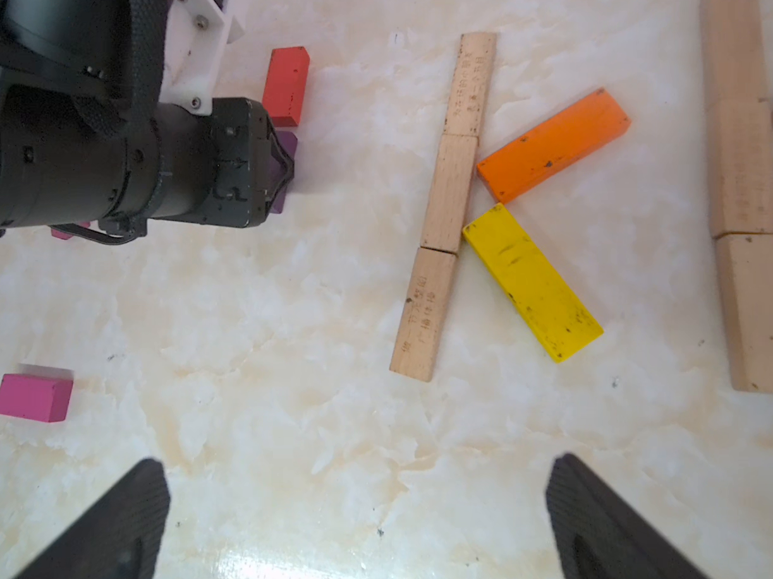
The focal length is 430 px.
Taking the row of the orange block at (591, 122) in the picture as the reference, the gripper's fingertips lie below it.
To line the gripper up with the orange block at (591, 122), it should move 0.150m right and 0.031m up.
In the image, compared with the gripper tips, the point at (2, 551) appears lower.
